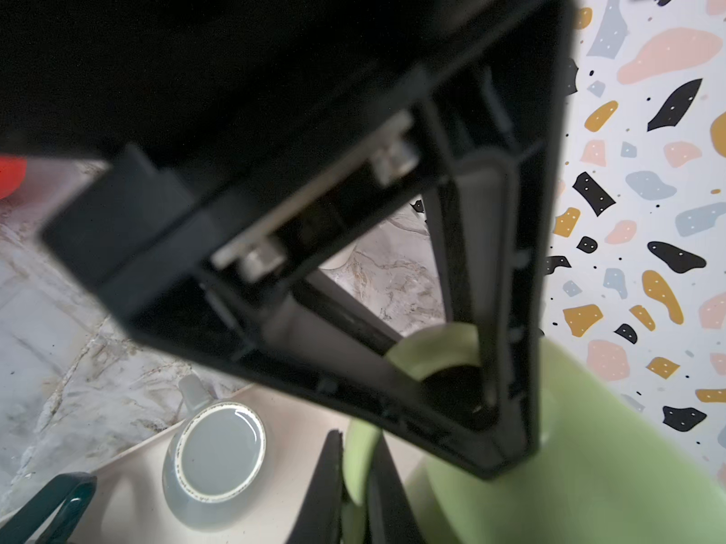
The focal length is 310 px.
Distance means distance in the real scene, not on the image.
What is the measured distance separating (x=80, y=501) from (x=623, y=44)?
634 mm

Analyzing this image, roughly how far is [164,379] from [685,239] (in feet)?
1.883

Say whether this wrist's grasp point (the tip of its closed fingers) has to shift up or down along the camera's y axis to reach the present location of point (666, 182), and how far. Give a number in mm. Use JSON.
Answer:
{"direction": "up", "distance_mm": 145}

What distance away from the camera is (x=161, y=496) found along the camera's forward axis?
24.1 cm

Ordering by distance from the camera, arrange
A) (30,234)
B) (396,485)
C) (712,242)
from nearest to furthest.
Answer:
(396,485) → (30,234) → (712,242)

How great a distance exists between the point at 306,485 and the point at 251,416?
124mm

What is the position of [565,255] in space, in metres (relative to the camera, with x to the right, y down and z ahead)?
(0.291, -0.022, 0.448)

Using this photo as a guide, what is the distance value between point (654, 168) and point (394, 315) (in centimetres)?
34.0

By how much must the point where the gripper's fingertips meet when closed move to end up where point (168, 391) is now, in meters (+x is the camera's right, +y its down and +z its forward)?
(-0.183, 0.055, 0.188)

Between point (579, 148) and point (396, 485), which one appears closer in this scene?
point (396, 485)

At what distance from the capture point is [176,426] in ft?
0.867

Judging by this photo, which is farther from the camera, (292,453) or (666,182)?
(666,182)

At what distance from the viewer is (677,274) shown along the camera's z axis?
367 millimetres

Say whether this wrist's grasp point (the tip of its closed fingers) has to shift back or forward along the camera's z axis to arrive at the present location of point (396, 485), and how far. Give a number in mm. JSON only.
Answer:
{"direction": "back", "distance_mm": 24}

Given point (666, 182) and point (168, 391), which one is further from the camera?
point (666, 182)

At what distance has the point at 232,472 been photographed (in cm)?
18.6

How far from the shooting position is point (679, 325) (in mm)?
379

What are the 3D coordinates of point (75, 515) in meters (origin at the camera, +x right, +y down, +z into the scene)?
(-0.199, 0.157, 0.206)

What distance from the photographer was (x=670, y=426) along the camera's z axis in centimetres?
41.4

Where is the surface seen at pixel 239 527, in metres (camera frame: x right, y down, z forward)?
(-0.101, 0.196, 0.248)

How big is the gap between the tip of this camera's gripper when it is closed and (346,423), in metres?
0.248

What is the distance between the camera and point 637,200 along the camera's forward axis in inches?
14.76

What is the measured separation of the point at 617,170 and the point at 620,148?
0.076 ft

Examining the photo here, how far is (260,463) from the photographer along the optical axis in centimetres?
19.1

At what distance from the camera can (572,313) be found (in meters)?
0.463

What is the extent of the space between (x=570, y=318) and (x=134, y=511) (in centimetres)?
55.1

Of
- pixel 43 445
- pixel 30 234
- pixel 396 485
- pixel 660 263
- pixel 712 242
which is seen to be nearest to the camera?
pixel 396 485
